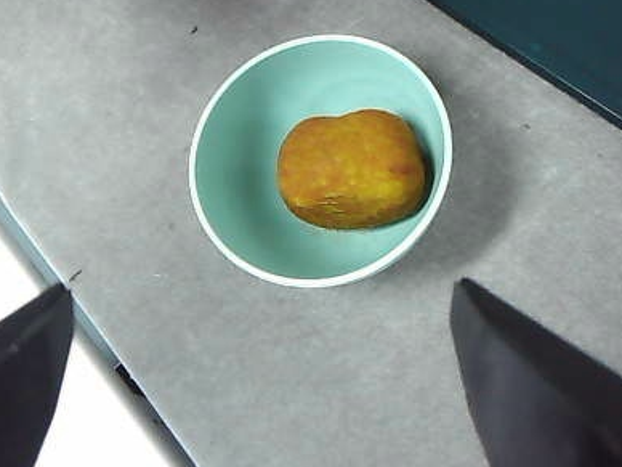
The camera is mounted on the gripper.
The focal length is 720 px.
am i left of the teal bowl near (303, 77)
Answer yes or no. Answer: Yes
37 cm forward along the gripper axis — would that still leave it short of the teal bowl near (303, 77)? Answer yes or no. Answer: No
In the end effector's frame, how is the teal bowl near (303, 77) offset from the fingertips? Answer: 2.1 cm right, 3.5 cm down and 24.7 cm forward
